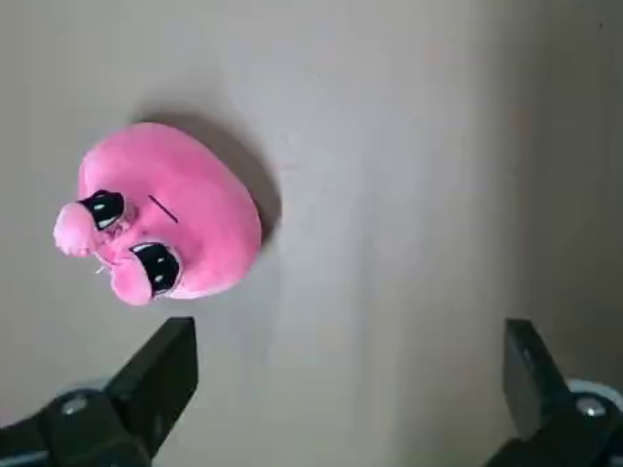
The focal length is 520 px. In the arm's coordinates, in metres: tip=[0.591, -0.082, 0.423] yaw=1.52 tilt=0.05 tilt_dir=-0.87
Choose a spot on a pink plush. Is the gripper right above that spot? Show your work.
Pink plush: at (164, 232)
Going straight down, the gripper lands at: (395, 140)
Error right in the picture ≈ -0.205 m
Error up in the picture ≈ -0.066 m
Picture right, in the arm's axes = (cos(yaw), sin(yaw)) = (cos(1.52), sin(1.52)) = (0.051, 0.999)
Picture up, in the arm's axes = (-sin(yaw), cos(yaw)) = (-0.999, 0.051)
Move = error right × picture right + error up × picture up = -0.205 × (0.051, 0.999) + (-0.066) × (-0.999, 0.051) = (0.055, -0.208) m
New position = tip + move = (0.591, -0.082) + (0.055, -0.208) = (0.646, -0.290) m
Length of the move = √(0.055² + (-0.208)²) = 0.215 m
Lined up (within 0.02 m)? 0.215 ≥ 0.02, so no
